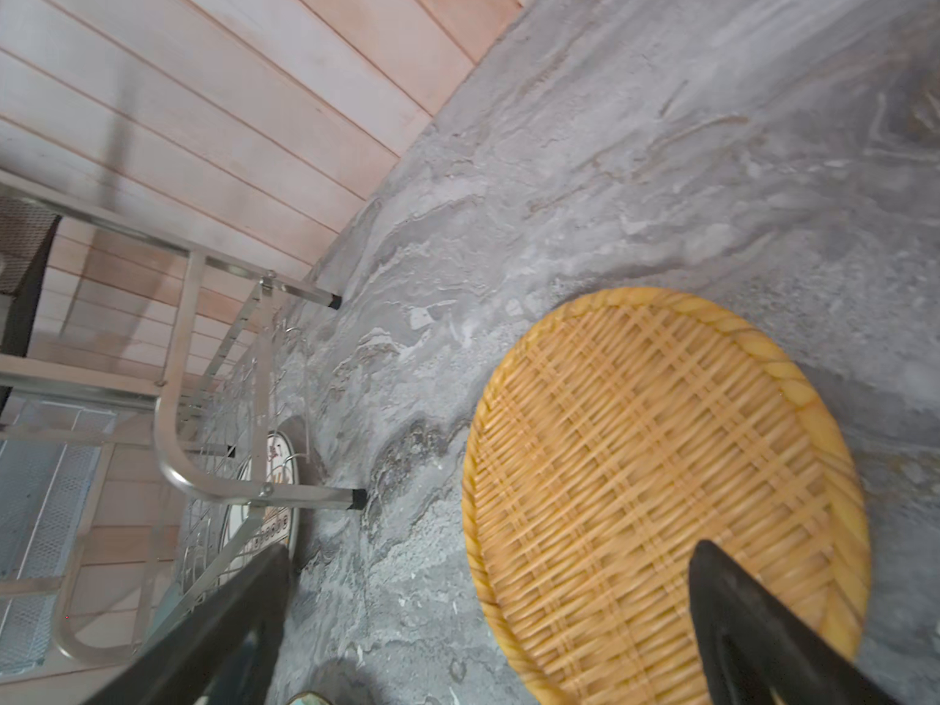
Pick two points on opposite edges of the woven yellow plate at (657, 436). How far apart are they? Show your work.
Actual size ≈ 18.1 cm
Opposite edges: (467, 550), (843, 442)
Size in the image = sqrt((843 - 467)^2 + (550 - 442)^2) = 391 px
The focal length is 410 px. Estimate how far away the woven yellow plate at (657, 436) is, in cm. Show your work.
Depth = focal length * actual size / size in the image = 410 * 18.1 / 391 = 19.0 cm
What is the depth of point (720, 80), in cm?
22.8
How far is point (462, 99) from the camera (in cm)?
43.6
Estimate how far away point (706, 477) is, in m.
0.17
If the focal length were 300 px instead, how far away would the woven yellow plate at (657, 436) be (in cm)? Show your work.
Depth = focal length * actual size / size in the image = 300 * 18.1 / 391 = 13.9 cm
